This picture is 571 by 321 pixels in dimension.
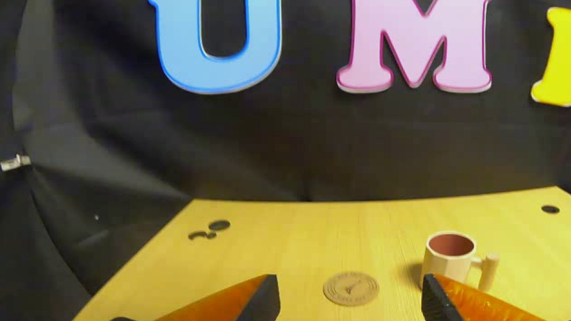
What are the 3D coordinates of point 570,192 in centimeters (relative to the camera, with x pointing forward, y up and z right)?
(56.7, -12.9, 86.0)

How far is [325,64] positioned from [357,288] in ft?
1.612

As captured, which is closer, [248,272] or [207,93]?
[248,272]

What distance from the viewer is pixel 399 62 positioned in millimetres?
545

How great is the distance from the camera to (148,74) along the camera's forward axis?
0.625m

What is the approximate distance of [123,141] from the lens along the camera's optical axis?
2.240ft

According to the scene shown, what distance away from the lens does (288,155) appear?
675mm

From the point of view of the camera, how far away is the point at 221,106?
642 mm

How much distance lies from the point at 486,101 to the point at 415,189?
0.304 metres

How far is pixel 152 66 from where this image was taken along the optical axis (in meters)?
0.615

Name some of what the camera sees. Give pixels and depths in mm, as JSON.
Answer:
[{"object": "cup", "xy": [452, 257], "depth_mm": 320}, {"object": "desktop", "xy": [282, 244], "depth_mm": 569}]

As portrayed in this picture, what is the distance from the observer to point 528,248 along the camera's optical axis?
401mm

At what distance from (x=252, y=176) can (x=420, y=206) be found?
16.75 inches

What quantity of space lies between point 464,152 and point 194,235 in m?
0.669

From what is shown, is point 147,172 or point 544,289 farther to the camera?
point 147,172

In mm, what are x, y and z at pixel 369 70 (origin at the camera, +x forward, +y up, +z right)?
(564, 217, 171)

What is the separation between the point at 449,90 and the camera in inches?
21.44
